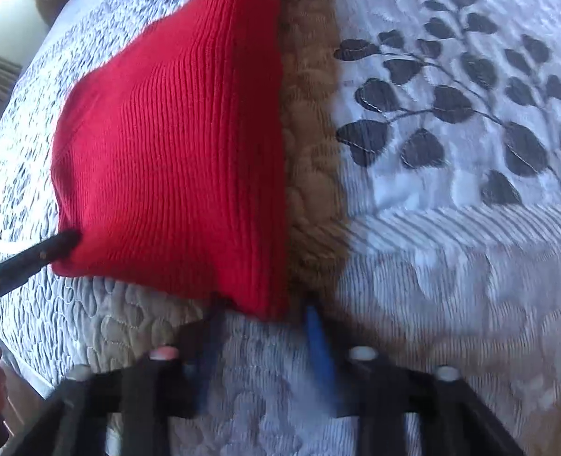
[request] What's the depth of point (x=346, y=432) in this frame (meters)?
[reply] I'd estimate 0.10 meters.
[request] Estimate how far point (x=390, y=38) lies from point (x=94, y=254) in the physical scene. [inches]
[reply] About 9 inches apart.
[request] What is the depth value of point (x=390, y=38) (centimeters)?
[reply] 13 centimeters or so.
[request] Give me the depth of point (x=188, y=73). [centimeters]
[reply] 12 centimeters or so.
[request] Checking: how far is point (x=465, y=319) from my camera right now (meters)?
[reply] It's about 0.10 meters away.
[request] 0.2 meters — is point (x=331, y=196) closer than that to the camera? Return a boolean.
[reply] True
